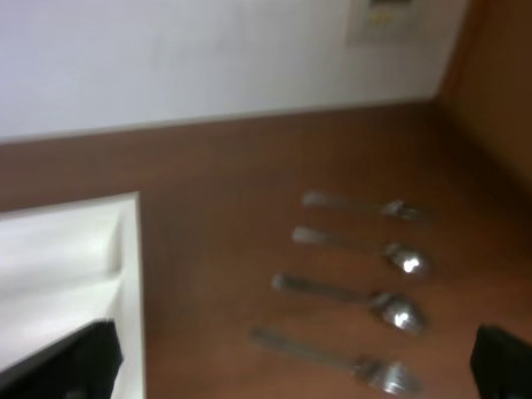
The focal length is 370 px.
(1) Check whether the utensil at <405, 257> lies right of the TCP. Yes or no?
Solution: yes
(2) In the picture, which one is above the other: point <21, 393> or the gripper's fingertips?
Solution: the gripper's fingertips
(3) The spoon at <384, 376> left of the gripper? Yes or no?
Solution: no
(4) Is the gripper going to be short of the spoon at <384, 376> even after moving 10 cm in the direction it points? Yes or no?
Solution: yes
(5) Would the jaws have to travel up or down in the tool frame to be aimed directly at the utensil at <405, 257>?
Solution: down
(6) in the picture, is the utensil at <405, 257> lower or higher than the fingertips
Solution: higher
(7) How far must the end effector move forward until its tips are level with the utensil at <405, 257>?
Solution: 34.5 cm
